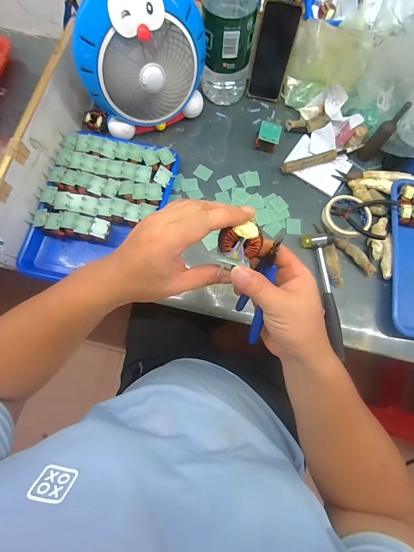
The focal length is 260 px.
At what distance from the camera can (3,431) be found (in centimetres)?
27.4

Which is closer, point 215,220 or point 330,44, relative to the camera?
point 215,220

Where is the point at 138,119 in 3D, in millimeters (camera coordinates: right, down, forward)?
(-145, -329, 558)

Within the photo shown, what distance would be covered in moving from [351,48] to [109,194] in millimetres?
559

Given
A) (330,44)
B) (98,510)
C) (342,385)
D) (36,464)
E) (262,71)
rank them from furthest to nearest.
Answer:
(262,71)
(330,44)
(342,385)
(36,464)
(98,510)

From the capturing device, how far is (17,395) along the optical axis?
12.89 inches

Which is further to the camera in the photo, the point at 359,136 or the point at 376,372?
the point at 376,372

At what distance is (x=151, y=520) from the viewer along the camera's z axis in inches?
7.97

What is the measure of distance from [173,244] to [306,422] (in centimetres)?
27.2

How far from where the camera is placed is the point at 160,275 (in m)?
0.25

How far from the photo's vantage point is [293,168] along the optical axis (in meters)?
0.57

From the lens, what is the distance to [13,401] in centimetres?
33.0

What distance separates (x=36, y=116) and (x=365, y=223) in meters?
0.67

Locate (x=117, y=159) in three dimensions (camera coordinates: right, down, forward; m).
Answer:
(-0.187, -0.243, 0.555)

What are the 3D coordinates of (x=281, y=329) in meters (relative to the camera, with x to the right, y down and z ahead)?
(0.073, 0.052, 0.260)

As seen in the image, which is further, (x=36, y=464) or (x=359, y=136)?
(x=359, y=136)

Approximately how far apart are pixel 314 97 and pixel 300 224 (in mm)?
294

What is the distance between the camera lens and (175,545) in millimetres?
191

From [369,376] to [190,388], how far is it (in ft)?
3.63

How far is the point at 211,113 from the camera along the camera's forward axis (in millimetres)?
636

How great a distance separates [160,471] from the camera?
252 millimetres

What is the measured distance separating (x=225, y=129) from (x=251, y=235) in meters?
0.49

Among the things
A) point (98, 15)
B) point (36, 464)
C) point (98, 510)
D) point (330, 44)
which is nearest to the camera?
point (98, 510)
